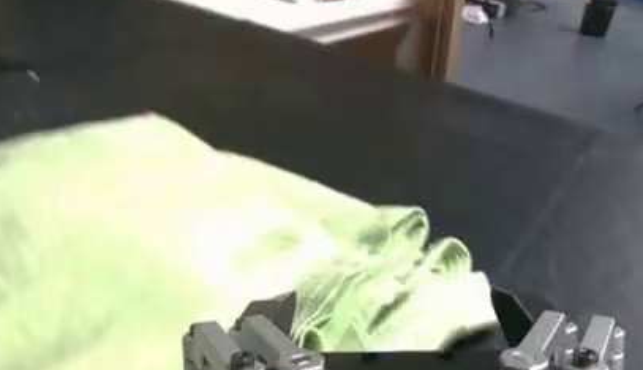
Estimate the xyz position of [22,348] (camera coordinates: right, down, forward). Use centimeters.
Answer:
(-10.5, 5.8, 19.3)

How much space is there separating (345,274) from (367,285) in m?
0.011

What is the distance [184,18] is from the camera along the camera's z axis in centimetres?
77.3

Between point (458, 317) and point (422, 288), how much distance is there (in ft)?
0.078

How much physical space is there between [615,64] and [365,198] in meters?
4.303

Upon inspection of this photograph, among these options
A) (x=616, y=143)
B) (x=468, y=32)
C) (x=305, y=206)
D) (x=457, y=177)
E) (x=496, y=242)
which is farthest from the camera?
(x=468, y=32)

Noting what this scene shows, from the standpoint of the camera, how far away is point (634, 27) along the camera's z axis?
515.4 cm

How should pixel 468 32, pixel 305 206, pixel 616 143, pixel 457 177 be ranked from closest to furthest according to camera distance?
pixel 305 206 < pixel 457 177 < pixel 616 143 < pixel 468 32

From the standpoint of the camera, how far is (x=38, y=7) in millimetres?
766

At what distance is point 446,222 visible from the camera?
0.355 m

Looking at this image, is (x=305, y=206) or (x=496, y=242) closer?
(x=305, y=206)

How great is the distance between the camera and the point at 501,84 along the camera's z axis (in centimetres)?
323.2

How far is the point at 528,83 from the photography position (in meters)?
3.304

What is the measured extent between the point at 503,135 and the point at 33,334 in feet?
1.344

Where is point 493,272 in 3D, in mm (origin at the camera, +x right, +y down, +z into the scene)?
(106, 54, 310)

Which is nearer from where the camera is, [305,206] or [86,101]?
[305,206]

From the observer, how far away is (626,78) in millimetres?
3562

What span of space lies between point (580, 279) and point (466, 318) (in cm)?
10.2

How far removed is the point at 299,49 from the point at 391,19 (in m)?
0.484

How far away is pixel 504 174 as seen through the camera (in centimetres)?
41.7

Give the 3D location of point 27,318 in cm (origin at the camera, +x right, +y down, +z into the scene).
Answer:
(-10.8, 4.9, 20.2)

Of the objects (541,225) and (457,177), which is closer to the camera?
(541,225)

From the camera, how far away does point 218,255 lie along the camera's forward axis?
0.240m
